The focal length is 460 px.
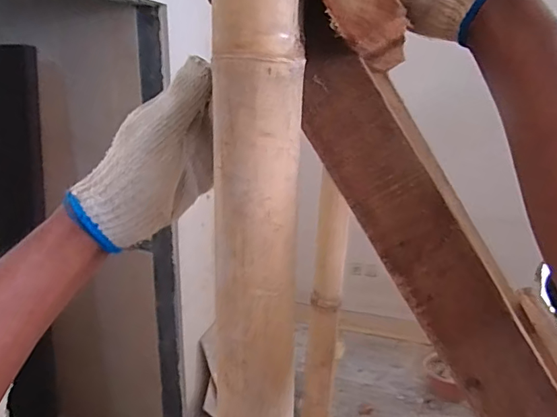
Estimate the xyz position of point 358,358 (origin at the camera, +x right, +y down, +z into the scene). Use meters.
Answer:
(0.467, 0.866, 2.680)

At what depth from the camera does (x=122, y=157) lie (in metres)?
0.316

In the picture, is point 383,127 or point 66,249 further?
point 66,249

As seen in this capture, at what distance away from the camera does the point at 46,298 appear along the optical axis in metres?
0.319

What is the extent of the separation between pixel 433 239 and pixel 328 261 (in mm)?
529

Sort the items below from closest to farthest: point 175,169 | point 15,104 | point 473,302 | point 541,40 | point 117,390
point 541,40 < point 473,302 < point 175,169 < point 15,104 < point 117,390

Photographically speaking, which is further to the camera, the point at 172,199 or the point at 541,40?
the point at 172,199

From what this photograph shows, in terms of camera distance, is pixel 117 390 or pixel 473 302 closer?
pixel 473 302

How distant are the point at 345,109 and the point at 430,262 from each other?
0.113 metres

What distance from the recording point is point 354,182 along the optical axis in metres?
0.298

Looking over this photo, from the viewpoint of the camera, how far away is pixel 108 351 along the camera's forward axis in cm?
219.3

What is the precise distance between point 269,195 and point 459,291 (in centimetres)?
13.9

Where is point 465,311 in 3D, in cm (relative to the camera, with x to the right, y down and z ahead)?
(12.1, 6.6, 29.7)

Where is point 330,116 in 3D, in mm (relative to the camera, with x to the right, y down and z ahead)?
(33, -59, 289)

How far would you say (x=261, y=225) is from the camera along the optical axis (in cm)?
27.2

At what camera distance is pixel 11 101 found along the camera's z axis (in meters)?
1.646

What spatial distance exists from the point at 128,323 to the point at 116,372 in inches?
8.66

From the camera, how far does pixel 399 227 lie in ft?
0.969

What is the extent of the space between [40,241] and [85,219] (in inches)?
1.27

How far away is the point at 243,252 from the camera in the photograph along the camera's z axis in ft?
0.912

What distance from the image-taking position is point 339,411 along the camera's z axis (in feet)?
7.548

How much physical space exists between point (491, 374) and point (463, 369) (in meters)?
0.018

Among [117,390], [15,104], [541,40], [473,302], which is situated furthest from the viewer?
[117,390]
